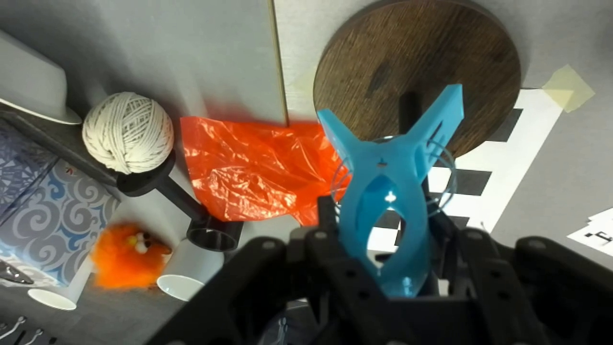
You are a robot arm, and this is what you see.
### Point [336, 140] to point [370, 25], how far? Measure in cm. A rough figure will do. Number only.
13

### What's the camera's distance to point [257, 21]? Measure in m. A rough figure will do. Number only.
0.28

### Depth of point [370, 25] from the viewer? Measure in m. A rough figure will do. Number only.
0.26

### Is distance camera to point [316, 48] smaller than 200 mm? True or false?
false

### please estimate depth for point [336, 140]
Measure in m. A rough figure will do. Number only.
0.18

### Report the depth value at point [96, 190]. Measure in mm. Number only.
471

